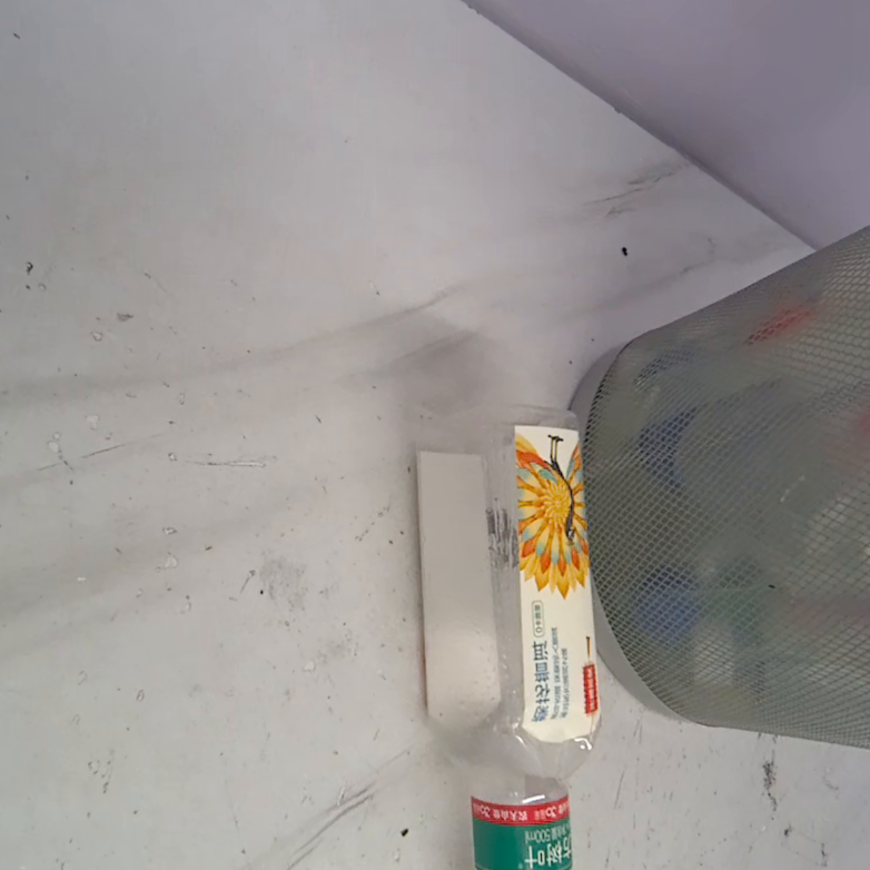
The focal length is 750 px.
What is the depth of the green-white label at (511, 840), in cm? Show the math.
Physical size ≈ 3.7 cm
Edges: (474, 842), (570, 838)
Size in the image = √((570 - 474)² + (842 - 838)²) = 96 px
Distance from the camera = focal length · physical size / size in the image = 750 · 3.7 / 96 = 28.9 cm
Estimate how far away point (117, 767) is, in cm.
25.8
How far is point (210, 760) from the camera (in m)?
0.276
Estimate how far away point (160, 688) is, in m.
0.269
